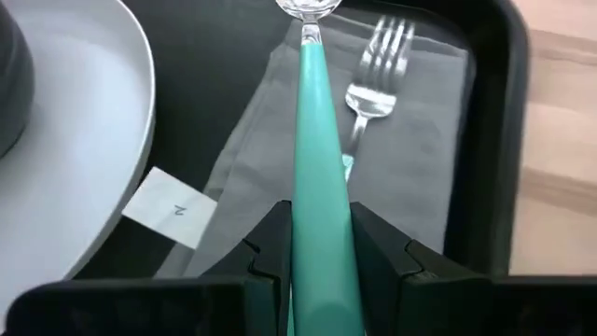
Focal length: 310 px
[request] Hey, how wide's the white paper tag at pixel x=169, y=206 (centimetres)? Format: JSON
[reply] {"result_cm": 2.6}
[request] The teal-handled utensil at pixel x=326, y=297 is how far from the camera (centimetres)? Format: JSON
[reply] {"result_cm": 7.7}
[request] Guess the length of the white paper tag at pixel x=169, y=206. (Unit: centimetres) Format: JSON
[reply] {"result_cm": 3.7}
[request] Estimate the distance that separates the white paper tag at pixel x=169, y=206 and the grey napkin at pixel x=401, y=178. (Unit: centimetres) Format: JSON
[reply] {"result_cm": 12.0}
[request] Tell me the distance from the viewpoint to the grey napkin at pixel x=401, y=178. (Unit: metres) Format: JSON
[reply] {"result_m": 0.162}
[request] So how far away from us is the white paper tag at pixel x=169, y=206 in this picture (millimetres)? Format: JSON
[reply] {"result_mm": 149}
